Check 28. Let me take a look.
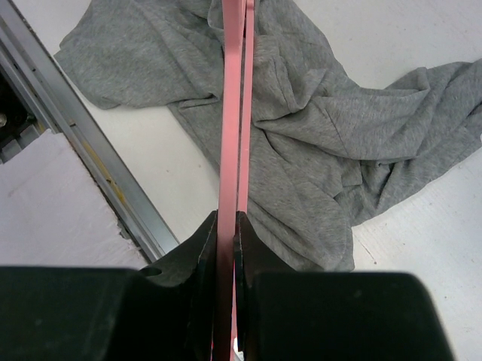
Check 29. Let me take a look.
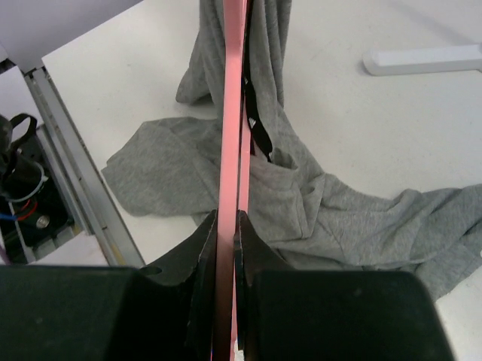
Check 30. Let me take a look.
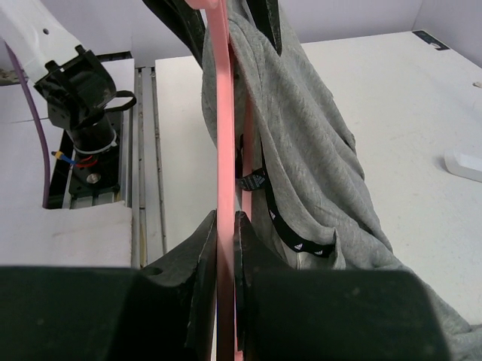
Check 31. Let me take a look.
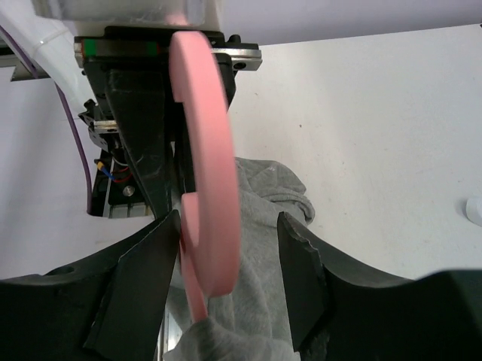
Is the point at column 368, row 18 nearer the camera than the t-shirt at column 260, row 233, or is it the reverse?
t-shirt at column 260, row 233

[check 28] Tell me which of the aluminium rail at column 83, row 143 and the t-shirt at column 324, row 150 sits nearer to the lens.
t-shirt

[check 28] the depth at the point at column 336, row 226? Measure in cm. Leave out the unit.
27.9

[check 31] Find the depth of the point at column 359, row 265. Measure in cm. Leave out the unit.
8.1

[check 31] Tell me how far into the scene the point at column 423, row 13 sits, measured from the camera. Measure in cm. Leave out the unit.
67.0

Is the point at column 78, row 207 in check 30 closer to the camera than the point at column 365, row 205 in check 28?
No

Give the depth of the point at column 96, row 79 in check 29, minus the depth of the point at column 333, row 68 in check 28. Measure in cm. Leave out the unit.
23.5

